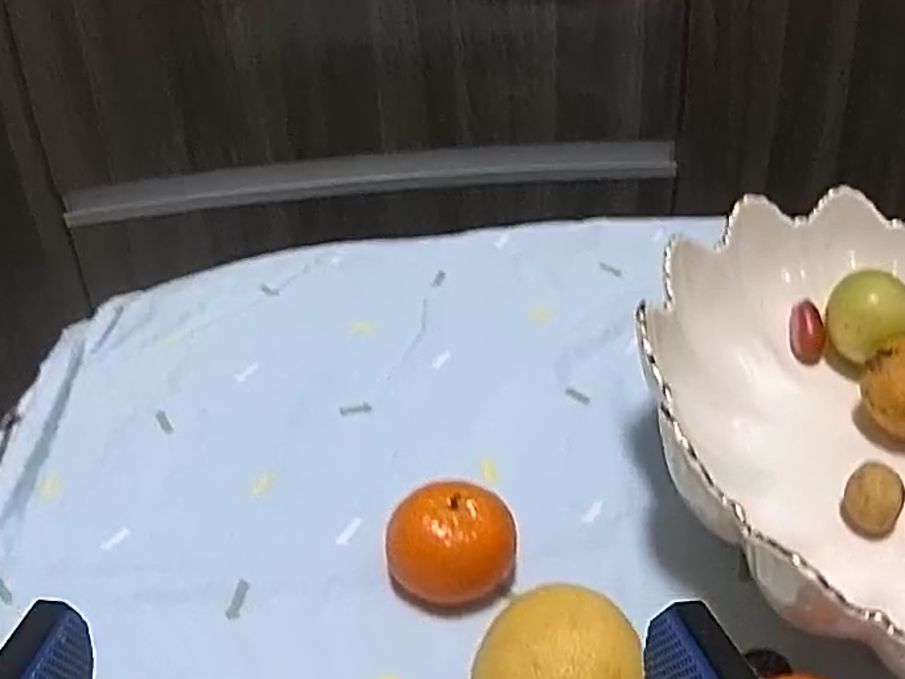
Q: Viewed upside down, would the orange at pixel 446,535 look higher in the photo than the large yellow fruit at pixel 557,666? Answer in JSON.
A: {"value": "no"}
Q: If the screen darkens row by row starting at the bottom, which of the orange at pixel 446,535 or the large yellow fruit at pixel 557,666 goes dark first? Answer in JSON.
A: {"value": "the large yellow fruit"}
